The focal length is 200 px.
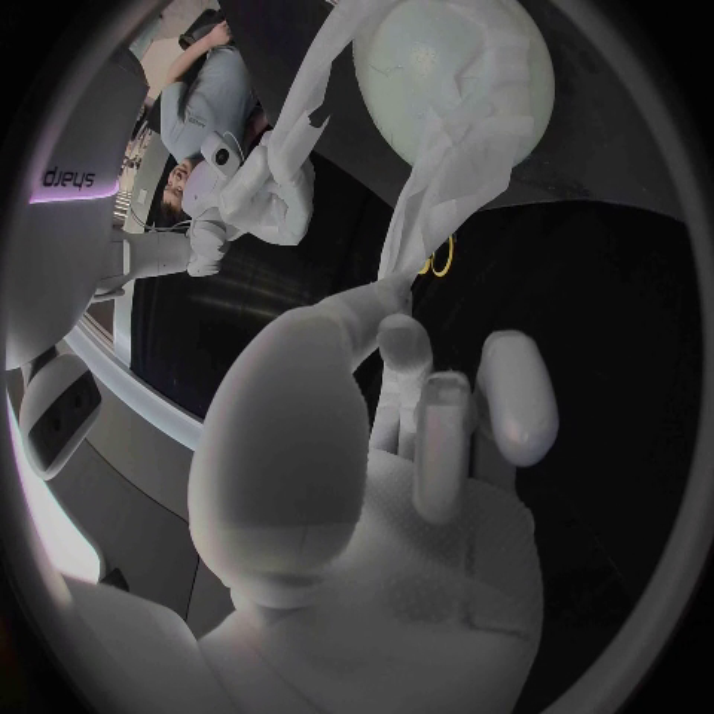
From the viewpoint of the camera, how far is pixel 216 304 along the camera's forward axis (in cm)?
108.3

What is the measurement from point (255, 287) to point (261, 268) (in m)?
0.105

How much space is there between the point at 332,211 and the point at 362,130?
0.769 metres

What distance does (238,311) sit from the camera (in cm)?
113.8

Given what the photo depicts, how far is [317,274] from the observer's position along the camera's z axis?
1185 millimetres

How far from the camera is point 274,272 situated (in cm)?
111.2

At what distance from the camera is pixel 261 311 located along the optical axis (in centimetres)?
117.6

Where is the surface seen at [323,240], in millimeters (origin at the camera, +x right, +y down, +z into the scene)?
(-209, -554, 1108)

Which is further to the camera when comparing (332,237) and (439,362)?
(332,237)

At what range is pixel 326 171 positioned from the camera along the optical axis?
923 millimetres

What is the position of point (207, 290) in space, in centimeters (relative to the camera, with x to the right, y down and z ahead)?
(-95.5, -33.6, 103.8)

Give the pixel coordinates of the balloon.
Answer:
(454,73)

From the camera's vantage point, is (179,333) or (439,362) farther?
(179,333)

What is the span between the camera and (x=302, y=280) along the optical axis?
3.862 ft

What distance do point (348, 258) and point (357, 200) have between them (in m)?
0.288

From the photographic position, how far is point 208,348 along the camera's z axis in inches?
45.58

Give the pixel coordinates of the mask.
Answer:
(421, 201)

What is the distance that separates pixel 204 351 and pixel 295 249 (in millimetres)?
845
